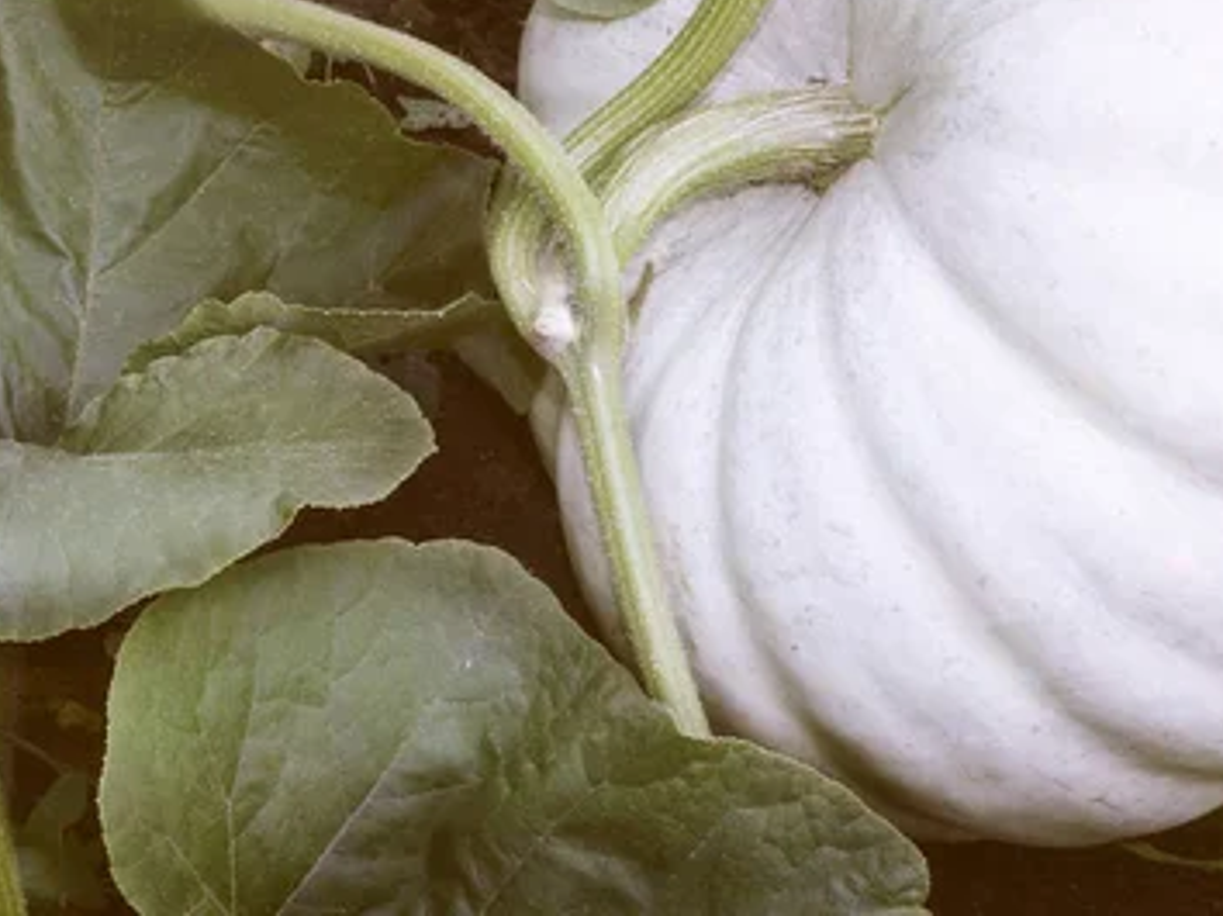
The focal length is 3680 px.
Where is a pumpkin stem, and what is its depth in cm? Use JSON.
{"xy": [737, 153], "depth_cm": 100.2}
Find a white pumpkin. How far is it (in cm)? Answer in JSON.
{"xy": [1145, 198], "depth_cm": 93.2}
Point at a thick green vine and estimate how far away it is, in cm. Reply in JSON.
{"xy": [557, 326], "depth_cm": 98.1}
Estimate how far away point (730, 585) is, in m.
1.003
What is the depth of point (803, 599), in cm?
98.2
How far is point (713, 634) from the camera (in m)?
1.012
